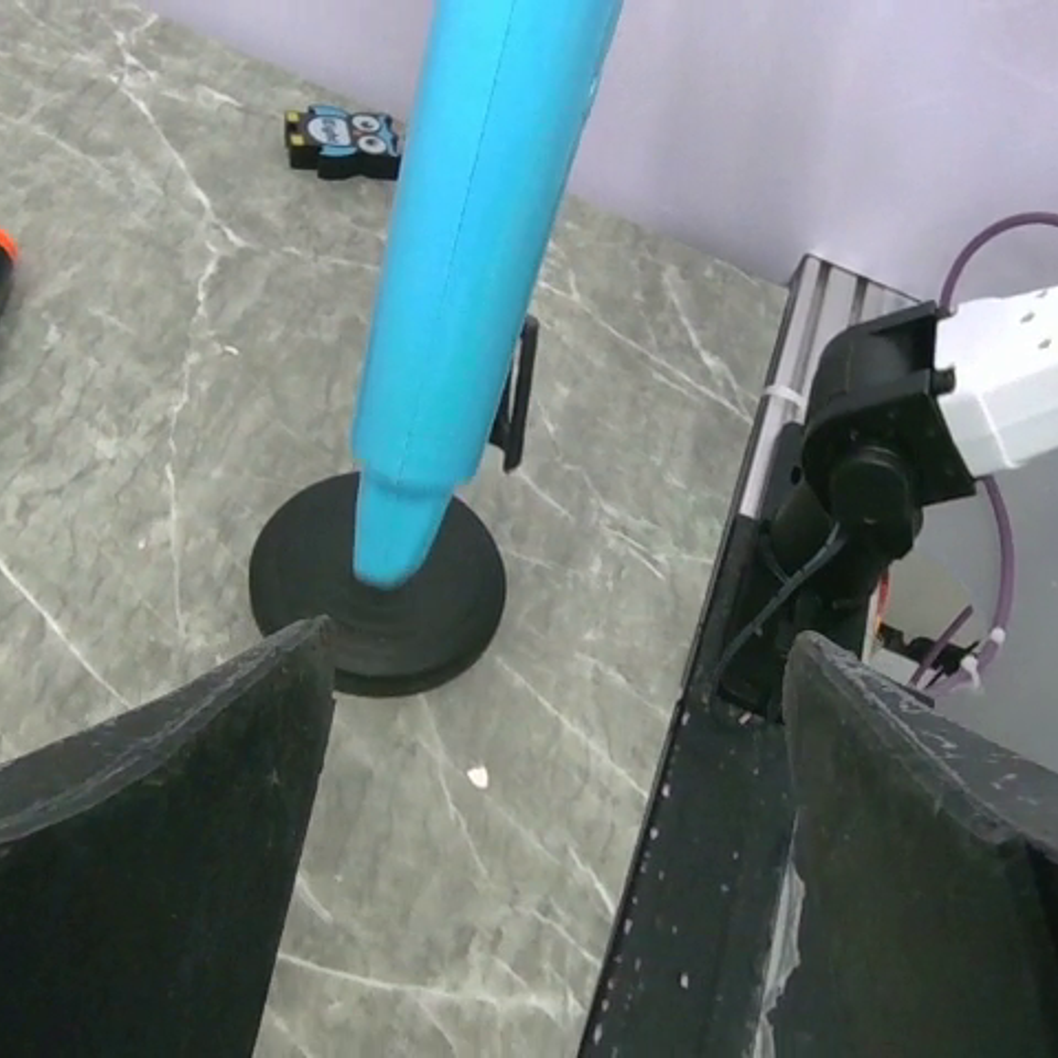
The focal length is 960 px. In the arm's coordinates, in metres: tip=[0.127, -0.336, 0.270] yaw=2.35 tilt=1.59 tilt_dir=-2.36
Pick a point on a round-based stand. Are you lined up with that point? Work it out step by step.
Round-based stand: at (415, 633)
Going straight down, the gripper lands at: (383, 1029)
Error right in the image ≈ -0.012 m, after correcting for the viewing angle (in raw pixels, the point is right of the landing spot)
Error up in the image ≈ 0.153 m
Image right, in the arm's axes = (cos(yaw), sin(yaw)) = (cos(2.35), sin(2.35)) = (-0.703, 0.711)
Image up, in the arm's axes = (-sin(yaw), cos(yaw)) = (-0.711, -0.703)
Move = error right * image right + error up * image up = -0.012 * (-0.703, 0.711) + 0.153 * (-0.711, -0.703) = (-0.100, -0.116) m
Goal = tip + move = (0.127, -0.336) + (-0.100, -0.116) = (0.027, -0.452) m
Distance to move = sqrt((-0.100)^2 + (-0.116)^2) = 0.153 m
Lined up (within 0.02 m)? 0.153 >= 0.02, so no
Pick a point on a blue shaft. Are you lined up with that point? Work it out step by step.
Blue shaft: at (519, 49)
Going straight down, the gripper lands at: (383, 1029)
Error right in the image ≈ -0.022 m, after correcting for the viewing angle (in raw pixels, the point is right of the landing spot)
Error up in the image ≈ 0.092 m
Image right, in the arm's axes = (cos(yaw), sin(yaw)) = (cos(2.35), sin(2.35)) = (-0.703, 0.711)
Image up, in the arm's axes = (-sin(yaw), cos(yaw)) = (-0.711, -0.703)
Move = error right * image right + error up * image up = -0.022 * (-0.703, 0.711) + 0.092 * (-0.711, -0.703) = (-0.050, -0.080) m
Goal = tip + move = (0.127, -0.336) + (-0.050, -0.080) = (0.077, -0.416) m
Distance to move = sqrt((-0.050)^2 + (-0.080)^2) = 0.094 m
Lined up (within 0.02 m)? 0.094 >= 0.02, so no
